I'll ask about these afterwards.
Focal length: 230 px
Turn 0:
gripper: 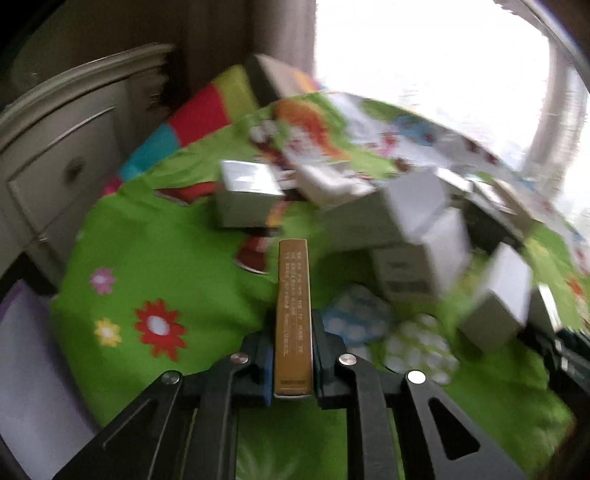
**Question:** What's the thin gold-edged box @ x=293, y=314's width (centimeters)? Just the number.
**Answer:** 1.5

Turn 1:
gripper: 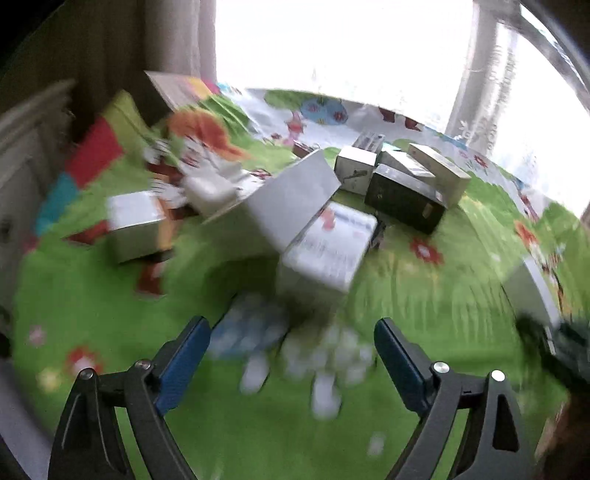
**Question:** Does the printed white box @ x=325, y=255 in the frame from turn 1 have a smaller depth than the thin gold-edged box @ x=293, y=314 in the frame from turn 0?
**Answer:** No

